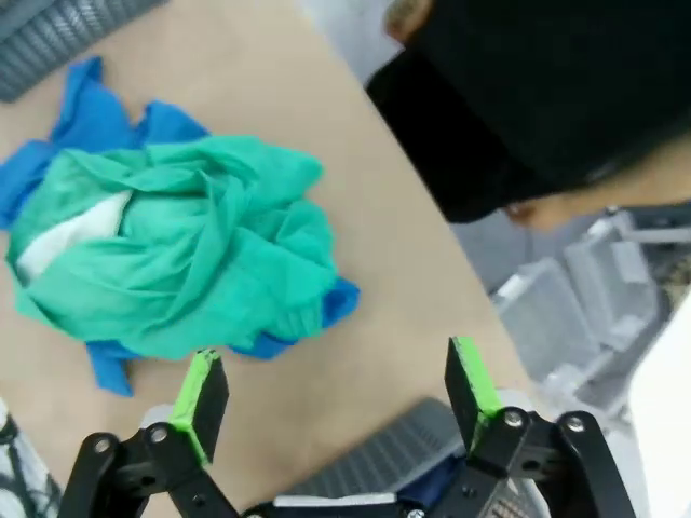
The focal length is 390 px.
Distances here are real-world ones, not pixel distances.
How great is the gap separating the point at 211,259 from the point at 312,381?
0.208m

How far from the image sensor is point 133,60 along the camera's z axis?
0.378 metres

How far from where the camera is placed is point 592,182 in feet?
1.544

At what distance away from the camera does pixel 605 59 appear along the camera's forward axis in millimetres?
306

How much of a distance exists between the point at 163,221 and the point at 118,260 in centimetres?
4.3

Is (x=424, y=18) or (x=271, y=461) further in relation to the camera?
(x=424, y=18)

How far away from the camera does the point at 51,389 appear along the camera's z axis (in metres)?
0.354

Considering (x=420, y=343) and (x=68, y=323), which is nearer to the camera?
(x=68, y=323)

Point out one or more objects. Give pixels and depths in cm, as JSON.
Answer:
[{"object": "sea-green garment", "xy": [184, 249], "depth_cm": 25.5}]

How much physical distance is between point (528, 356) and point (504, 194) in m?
1.068

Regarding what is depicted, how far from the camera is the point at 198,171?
265 millimetres

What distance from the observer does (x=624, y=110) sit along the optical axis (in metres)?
0.328

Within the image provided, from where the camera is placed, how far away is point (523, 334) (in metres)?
1.417

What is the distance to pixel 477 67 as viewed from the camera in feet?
1.421

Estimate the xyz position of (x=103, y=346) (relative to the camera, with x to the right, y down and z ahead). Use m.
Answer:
(-0.232, 0.075, 0.323)

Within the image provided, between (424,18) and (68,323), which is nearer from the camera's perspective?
(68,323)

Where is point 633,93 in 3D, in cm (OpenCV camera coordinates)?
(30.4, -18.6, 30.5)

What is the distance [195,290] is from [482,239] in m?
1.363
